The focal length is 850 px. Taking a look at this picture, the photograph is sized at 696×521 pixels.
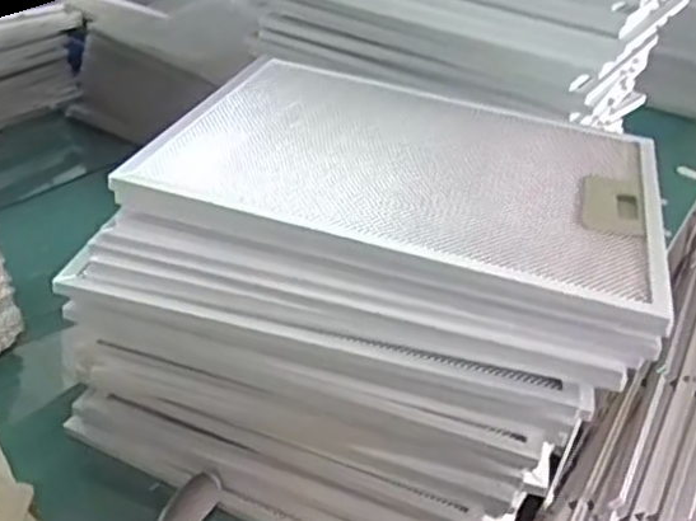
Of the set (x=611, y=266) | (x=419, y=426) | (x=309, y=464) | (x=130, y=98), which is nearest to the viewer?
(x=611, y=266)

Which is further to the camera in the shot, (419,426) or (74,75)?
(74,75)

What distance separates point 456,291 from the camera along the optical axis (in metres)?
0.496

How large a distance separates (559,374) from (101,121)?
2.960 feet

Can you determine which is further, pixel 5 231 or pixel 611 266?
pixel 5 231

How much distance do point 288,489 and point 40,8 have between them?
34.10 inches

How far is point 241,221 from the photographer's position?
1.694 ft

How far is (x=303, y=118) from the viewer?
2.138ft

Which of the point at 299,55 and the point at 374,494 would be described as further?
the point at 299,55

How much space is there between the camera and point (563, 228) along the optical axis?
0.547m

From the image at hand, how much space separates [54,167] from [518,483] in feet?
3.117

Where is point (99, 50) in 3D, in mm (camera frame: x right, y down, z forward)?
(-351, -298, 1184)

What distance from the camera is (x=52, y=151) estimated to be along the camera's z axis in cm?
127.6

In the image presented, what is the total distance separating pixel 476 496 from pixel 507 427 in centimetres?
7.9

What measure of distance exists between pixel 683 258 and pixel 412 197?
3.262 feet

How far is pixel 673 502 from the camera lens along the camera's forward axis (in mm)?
940

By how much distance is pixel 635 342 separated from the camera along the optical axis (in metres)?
0.483

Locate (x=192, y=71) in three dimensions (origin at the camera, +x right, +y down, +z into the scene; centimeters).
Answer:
(-20.8, -25.3, 112.6)

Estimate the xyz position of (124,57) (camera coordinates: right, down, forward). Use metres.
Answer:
(-0.312, -0.283, 1.167)

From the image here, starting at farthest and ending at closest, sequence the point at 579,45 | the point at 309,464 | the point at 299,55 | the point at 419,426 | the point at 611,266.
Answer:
1. the point at 299,55
2. the point at 579,45
3. the point at 309,464
4. the point at 419,426
5. the point at 611,266

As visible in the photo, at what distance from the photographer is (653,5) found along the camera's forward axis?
0.785 metres

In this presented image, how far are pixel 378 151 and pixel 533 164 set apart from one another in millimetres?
116

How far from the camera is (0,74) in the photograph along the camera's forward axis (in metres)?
1.168
